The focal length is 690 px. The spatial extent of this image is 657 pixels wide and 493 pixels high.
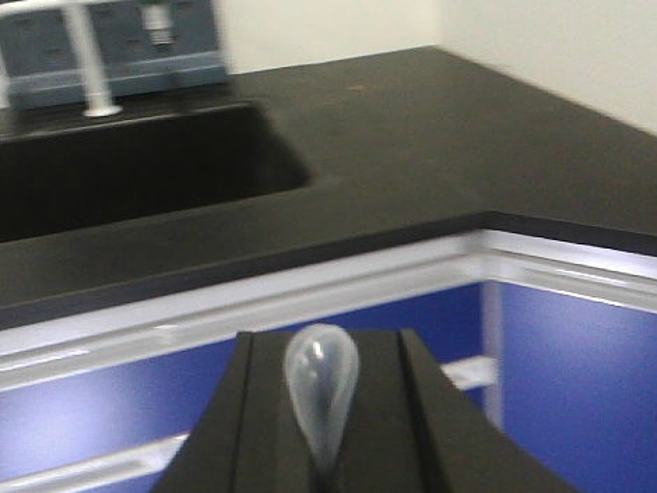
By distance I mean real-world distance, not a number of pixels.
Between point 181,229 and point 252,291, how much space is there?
0.380 ft

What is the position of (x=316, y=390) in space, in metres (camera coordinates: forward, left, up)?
(0.108, 0.002, -0.022)

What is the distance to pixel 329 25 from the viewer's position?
4.415 ft

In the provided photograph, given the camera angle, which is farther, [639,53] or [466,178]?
[639,53]

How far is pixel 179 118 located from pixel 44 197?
25.3 centimetres

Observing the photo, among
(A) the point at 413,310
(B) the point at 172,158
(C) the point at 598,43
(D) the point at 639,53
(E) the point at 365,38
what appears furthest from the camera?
(E) the point at 365,38

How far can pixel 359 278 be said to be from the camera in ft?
2.34

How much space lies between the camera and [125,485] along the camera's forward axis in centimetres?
74.6

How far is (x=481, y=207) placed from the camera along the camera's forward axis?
718 millimetres

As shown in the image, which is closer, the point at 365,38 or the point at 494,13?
the point at 494,13

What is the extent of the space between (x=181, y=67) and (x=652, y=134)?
0.79 metres

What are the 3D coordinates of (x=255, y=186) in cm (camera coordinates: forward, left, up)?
(115.7, 12.3, 10.1)

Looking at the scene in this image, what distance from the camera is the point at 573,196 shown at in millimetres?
724

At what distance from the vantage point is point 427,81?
1.16m

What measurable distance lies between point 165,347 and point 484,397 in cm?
37.2

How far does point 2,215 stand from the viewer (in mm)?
1113

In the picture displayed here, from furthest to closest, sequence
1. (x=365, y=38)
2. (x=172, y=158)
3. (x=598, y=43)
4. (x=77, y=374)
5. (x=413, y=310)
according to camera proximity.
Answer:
(x=365, y=38)
(x=172, y=158)
(x=598, y=43)
(x=413, y=310)
(x=77, y=374)

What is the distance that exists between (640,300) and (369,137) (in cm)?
41.5

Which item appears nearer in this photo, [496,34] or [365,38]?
[496,34]

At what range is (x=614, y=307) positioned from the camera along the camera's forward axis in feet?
2.25

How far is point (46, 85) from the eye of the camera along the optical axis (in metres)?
1.17

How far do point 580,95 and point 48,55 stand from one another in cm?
90.2

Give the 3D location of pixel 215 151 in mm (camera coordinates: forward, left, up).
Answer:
(1155, 189, 161)
